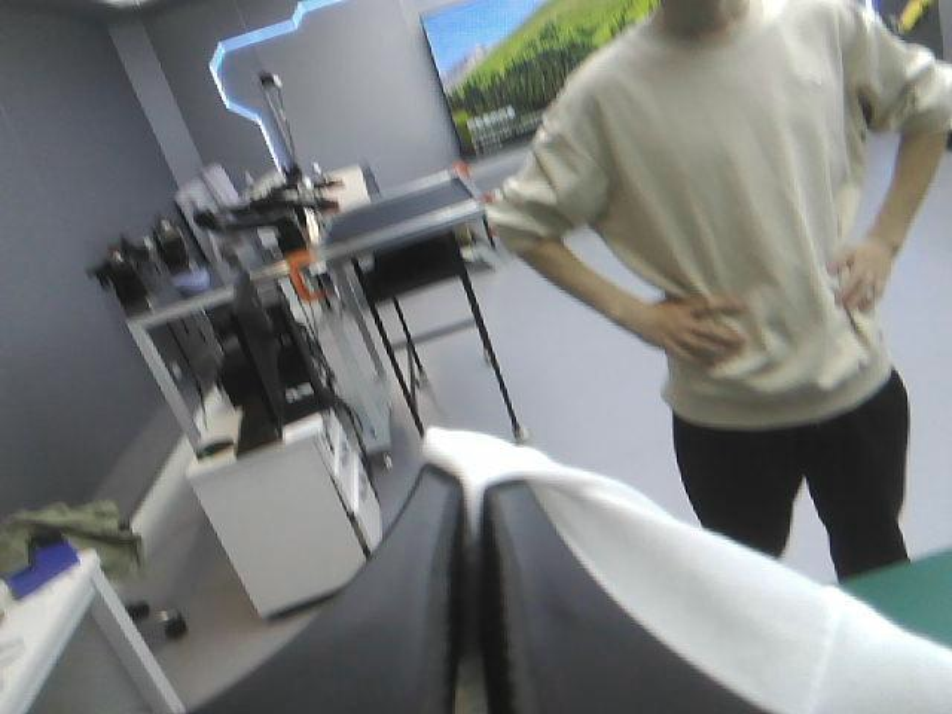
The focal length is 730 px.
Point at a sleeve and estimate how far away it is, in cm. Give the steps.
Position in the image: (557, 194)
Edge pixels: (519, 252), (595, 128)
Span in pixels = √((595 - 519)² + (252 - 128)²) = 145 px
Actual span ≈ 19.5 cm
Distance from the camera = focal length · actual span / span in pixels = 730 · 19.5 / 145 = 98.2 cm
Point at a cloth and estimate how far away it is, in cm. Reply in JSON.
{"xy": [708, 155], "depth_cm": 88.5}
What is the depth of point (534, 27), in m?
4.152
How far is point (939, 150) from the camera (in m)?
0.929
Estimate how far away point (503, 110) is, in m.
4.335
